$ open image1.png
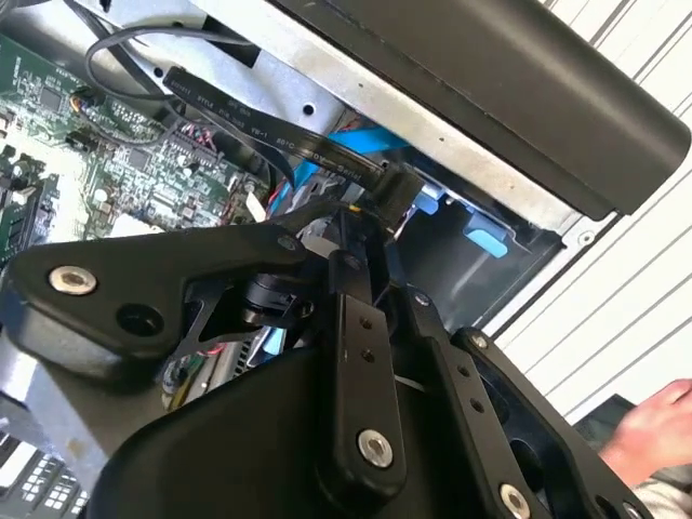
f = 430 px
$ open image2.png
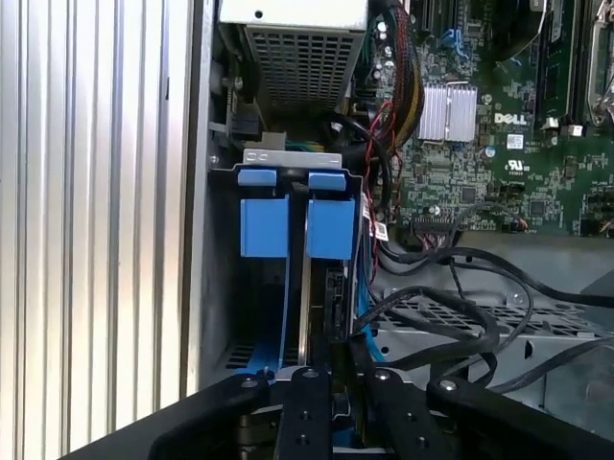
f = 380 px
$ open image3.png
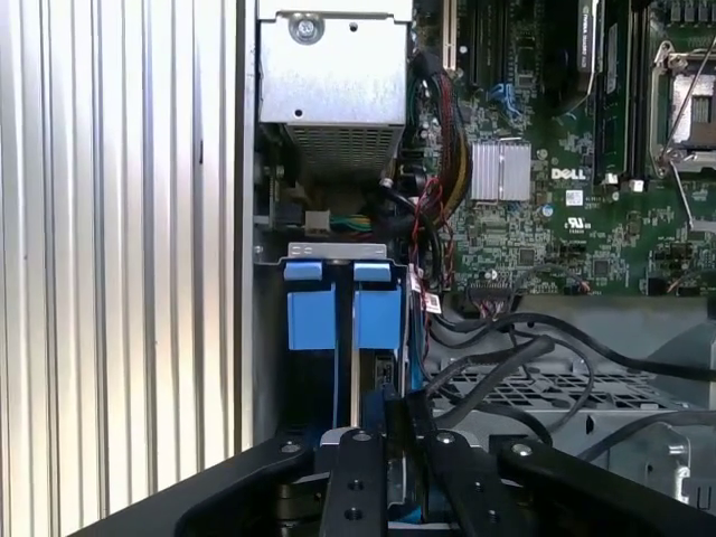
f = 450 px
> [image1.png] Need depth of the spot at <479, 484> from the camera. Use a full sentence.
Along the camera's viewing axis, the spot at <479, 484> is 6.7 cm out.
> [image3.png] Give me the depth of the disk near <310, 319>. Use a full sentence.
The estimated depth of the disk near <310, 319> from the camera is 19.9 cm.
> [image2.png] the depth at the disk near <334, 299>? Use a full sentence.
The camera sees the disk near <334, 299> at a depth of 17.7 cm.
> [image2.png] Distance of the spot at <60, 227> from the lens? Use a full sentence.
The photo places the spot at <60, 227> at a depth of 32.0 cm.
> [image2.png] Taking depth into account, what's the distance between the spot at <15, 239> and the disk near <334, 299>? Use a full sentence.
The estimated distance from the disk near <334, 299> to the spot at <15, 239> is 29.7 cm.
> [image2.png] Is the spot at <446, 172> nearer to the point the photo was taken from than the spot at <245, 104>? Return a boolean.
False
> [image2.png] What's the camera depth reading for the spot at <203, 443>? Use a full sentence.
The distance from the camera to the spot at <203, 443> is 9.0 cm.
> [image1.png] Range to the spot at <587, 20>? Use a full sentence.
The scene depth at the spot at <587, 20> is 25.2 cm.
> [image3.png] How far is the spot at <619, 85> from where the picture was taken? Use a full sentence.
Along the camera's viewing axis, the spot at <619, 85> is 31.5 cm out.
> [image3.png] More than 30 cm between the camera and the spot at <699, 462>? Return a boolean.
False
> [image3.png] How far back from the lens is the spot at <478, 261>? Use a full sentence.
The spot at <478, 261> has a depth from the camera of 33.6 cm.
